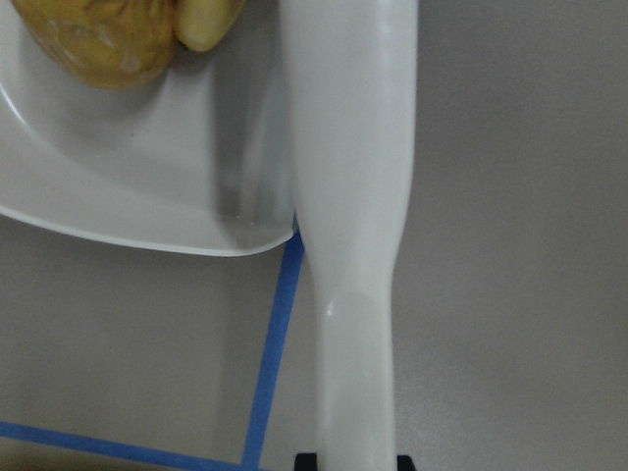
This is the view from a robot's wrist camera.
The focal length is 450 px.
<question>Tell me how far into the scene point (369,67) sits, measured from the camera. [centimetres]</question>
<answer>It's 12.2 centimetres away.</answer>
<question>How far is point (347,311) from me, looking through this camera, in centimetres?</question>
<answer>12.6 centimetres from the camera.</answer>
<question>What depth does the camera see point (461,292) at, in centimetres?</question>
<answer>Approximately 23.0 centimetres.</answer>
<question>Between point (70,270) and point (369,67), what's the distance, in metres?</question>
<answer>About 0.186 metres apart.</answer>
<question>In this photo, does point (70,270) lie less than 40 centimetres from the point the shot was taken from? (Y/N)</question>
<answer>Y</answer>
